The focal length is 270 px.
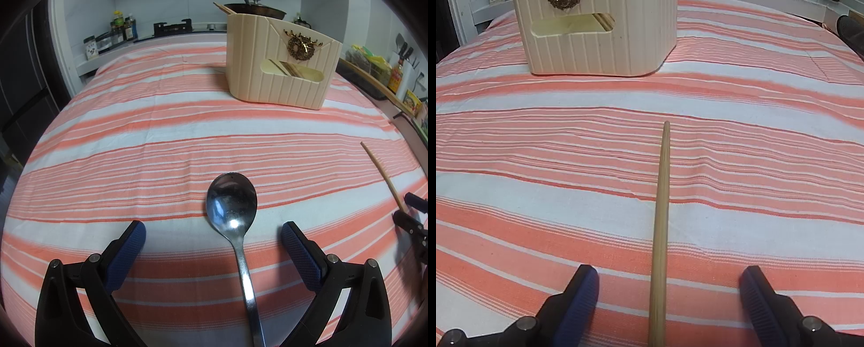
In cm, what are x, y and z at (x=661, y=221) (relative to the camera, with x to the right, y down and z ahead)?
(0.6, 2.5, 13.8)

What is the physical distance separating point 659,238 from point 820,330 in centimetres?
8.6

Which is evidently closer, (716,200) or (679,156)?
(716,200)

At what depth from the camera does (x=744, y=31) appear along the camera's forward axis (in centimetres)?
36.8

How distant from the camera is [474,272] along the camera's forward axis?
0.120 m

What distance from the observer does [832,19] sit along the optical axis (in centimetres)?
42.8

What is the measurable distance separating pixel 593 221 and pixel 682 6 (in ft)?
1.706

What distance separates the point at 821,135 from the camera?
0.606ft

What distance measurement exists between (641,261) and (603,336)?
1.61 inches

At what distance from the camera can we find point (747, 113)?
204 mm

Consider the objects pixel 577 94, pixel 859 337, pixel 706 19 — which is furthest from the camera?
pixel 706 19

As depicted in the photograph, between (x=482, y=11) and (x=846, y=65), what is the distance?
3.165 ft

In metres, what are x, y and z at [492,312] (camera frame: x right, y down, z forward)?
(-0.080, 0.066, 0.105)

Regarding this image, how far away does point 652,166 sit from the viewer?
168 mm

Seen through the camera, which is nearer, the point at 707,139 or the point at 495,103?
the point at 707,139

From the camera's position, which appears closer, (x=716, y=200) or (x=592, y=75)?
(x=716, y=200)

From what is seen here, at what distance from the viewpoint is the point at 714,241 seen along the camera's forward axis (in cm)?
13.0

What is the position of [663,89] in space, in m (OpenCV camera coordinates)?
(0.012, -0.075, 0.233)

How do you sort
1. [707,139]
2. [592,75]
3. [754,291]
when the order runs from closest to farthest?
1. [754,291]
2. [707,139]
3. [592,75]

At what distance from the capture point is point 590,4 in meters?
0.207

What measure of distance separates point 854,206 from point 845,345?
11.2cm

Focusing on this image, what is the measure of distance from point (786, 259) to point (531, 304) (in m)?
0.128

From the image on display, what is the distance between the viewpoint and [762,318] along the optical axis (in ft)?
0.273
